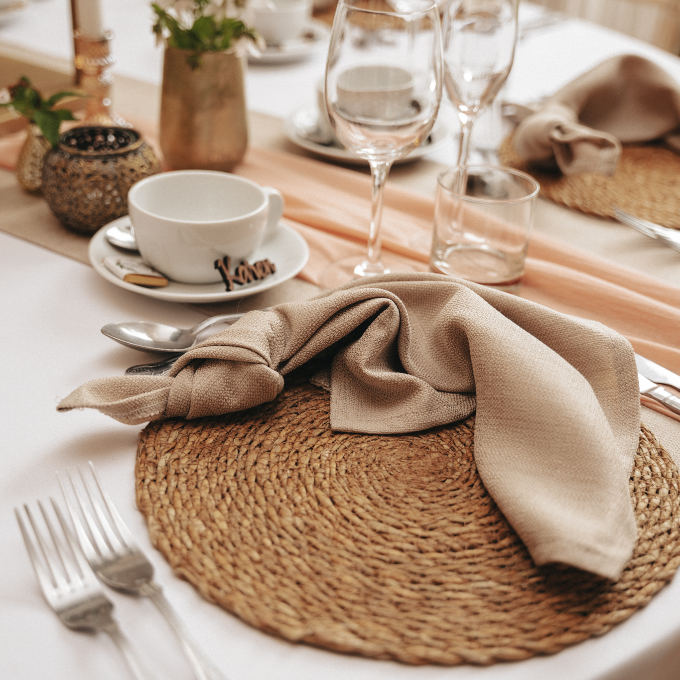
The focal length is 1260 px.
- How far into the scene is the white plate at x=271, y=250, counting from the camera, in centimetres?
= 100.8
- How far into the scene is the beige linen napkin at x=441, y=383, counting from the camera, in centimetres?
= 81.4
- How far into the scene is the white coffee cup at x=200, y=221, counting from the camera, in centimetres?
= 92.3
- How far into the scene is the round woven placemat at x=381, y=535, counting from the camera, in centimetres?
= 71.1
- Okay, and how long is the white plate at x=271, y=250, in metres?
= 0.163
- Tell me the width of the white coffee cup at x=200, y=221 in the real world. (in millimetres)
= 113
